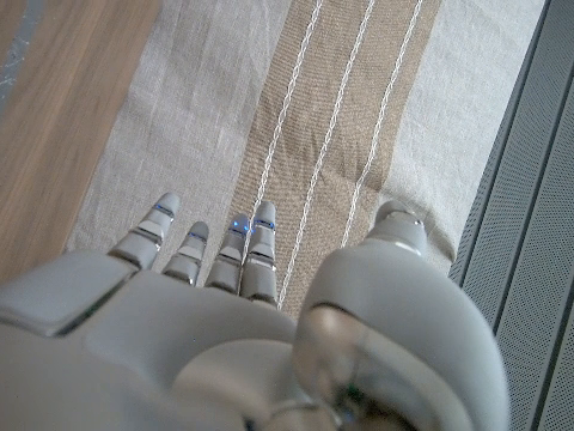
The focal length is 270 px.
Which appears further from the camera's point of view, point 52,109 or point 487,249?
point 487,249

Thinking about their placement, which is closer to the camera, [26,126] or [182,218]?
[26,126]

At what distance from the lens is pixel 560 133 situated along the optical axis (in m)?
1.34

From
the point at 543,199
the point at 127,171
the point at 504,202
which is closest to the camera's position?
the point at 127,171

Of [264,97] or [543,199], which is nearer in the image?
[264,97]

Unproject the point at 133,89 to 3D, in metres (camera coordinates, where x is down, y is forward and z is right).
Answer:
(-0.216, 0.469, -0.286)

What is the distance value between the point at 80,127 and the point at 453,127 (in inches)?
31.01

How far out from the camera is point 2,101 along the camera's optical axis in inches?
8.30

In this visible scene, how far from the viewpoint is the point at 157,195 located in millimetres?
484

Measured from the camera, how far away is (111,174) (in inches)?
17.95

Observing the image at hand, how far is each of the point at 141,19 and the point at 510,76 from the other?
0.87m

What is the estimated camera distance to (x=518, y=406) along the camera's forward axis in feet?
3.52

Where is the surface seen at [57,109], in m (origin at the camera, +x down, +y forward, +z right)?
(-0.115, 0.287, -0.270)

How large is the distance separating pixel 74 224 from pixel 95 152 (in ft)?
0.41

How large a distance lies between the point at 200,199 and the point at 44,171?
0.811 feet

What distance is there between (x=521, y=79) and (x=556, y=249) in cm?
91.2

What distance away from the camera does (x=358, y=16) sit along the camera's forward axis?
60.9cm

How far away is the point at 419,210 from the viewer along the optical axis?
67.1 centimetres

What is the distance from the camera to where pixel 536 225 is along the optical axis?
127.0 centimetres

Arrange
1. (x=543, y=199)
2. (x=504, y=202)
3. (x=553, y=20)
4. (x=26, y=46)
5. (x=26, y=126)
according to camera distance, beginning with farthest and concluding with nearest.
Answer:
(x=553, y=20), (x=504, y=202), (x=543, y=199), (x=26, y=126), (x=26, y=46)

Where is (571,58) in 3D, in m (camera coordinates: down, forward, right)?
(-0.682, 1.440, 1.324)

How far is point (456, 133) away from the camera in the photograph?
2.336ft

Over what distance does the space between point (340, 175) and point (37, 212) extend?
538 mm
